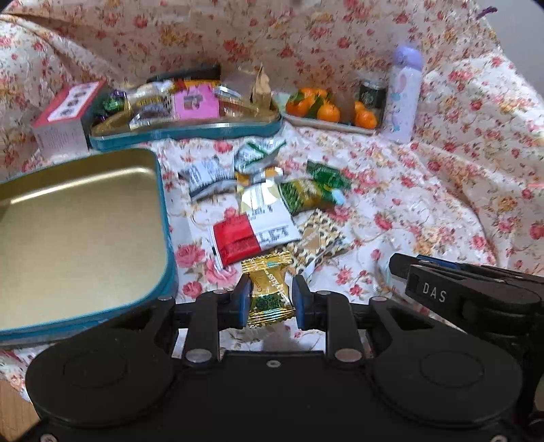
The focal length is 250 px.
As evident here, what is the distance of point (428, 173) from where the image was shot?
384 mm

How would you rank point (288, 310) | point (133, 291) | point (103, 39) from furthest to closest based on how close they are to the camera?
point (103, 39) > point (133, 291) > point (288, 310)

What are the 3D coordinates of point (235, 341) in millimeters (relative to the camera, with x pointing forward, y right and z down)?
(172, -29, 89)

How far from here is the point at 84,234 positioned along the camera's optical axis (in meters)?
0.21

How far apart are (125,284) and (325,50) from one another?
0.50m

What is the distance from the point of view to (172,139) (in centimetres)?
32.2

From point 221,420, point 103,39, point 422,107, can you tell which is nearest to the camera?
point 221,420

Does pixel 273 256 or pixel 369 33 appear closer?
pixel 273 256

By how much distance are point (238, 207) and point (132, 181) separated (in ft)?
0.45

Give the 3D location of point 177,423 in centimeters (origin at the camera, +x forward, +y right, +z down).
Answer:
(3.6, -2.0, 4.1)

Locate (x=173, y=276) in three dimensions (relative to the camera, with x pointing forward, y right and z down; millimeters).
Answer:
(174, -75, 40)

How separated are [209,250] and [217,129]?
0.19 meters

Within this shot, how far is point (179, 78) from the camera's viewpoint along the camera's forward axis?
0.40m

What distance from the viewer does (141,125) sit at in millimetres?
293

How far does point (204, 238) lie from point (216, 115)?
0.663 feet

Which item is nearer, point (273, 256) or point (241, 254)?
point (273, 256)

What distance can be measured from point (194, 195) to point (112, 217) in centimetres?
9.5

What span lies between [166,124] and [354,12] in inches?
15.19

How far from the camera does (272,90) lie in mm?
489

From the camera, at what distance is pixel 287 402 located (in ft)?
0.15

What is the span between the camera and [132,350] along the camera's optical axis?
5.5 centimetres

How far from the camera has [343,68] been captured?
440mm

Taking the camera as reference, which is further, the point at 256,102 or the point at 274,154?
the point at 256,102
